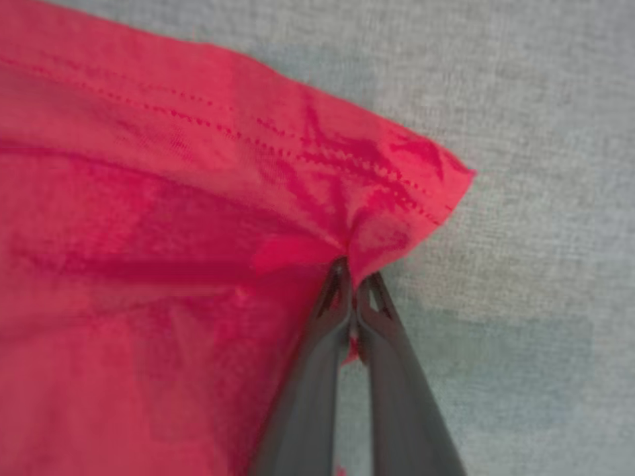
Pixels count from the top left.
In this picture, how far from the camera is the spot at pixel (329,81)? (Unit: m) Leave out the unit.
0.071
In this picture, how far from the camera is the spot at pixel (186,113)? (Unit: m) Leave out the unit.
0.072
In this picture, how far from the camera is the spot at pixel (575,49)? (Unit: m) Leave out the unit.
0.069
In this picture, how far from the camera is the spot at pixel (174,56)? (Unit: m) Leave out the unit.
0.068
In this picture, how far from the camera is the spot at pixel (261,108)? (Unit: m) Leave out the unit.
0.071
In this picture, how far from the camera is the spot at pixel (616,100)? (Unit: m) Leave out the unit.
0.071
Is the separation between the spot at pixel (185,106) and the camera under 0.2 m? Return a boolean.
True
